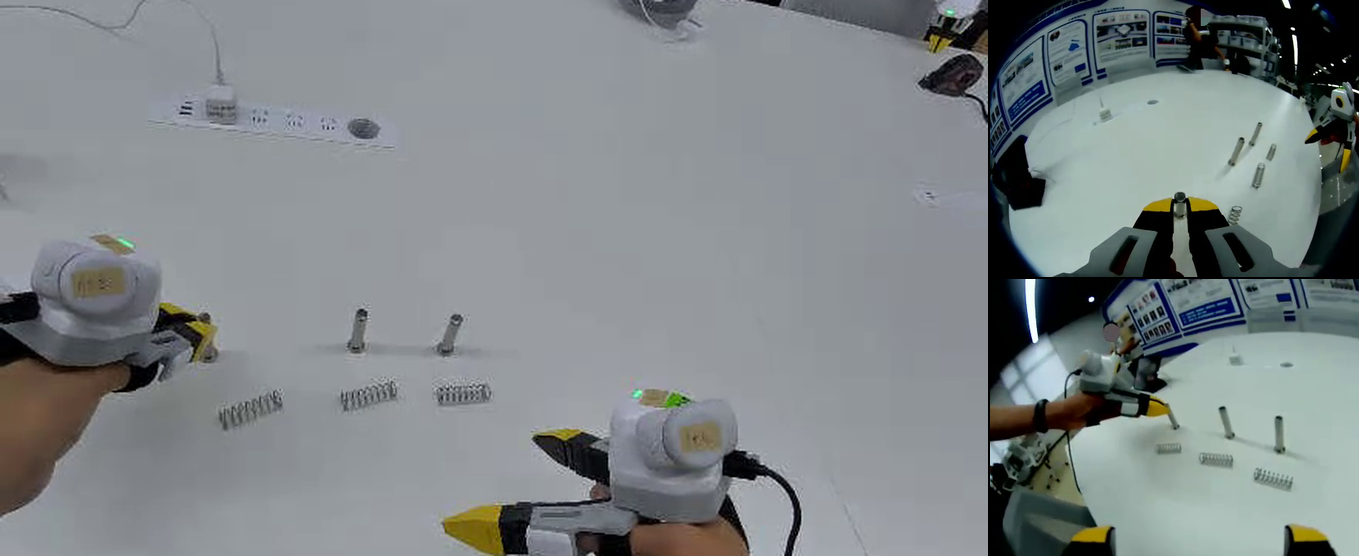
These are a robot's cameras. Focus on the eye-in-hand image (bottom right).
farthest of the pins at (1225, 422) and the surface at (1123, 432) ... The surface at (1123, 432)
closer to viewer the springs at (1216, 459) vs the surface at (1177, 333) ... The springs at (1216, 459)
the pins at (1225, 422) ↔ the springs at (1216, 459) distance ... 6 cm
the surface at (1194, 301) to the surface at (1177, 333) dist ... 73 cm
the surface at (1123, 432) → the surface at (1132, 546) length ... 34 cm
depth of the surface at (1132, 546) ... 19 cm
